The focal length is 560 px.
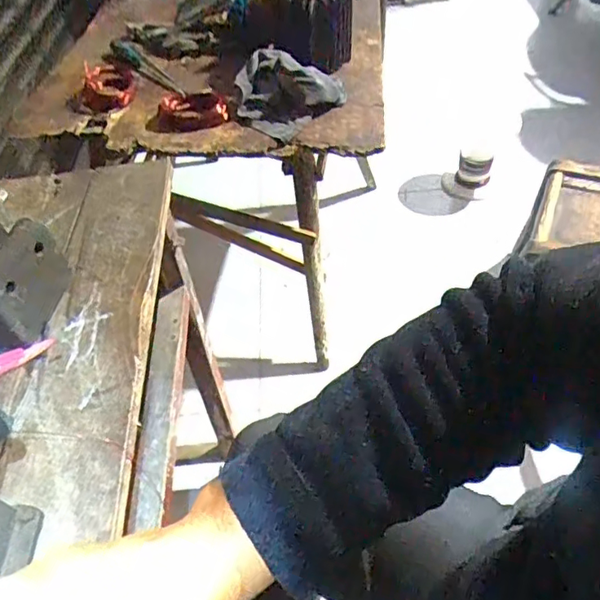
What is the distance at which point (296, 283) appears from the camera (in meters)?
1.517

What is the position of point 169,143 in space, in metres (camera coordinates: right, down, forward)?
(-0.234, -0.281, 0.998)

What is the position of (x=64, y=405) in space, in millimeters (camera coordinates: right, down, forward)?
(-199, 89, 472)

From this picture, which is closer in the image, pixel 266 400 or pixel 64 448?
pixel 64 448

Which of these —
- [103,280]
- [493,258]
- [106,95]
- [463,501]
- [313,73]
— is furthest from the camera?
[493,258]

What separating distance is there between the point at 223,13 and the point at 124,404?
108.2 centimetres

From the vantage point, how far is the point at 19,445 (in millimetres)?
451

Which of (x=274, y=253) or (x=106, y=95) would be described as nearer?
(x=106, y=95)

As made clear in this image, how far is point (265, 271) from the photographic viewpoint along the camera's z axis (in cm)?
150.6

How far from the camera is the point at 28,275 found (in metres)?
0.513

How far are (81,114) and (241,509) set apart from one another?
3.371ft

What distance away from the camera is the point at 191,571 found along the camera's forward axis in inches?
11.04

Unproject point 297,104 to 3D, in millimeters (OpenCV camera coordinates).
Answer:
(-4, -343, 980)

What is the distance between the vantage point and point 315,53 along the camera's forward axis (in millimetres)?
1286

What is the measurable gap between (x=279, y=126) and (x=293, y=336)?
0.758m

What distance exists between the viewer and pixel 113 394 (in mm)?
473

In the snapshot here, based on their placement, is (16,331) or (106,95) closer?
(16,331)

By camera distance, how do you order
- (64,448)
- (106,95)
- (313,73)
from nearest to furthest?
(64,448) → (313,73) → (106,95)

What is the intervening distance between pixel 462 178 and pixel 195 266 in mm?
877

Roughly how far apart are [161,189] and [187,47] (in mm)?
778

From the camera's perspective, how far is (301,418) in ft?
1.075

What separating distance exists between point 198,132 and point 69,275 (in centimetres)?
55.3

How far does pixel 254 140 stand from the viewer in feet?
3.192
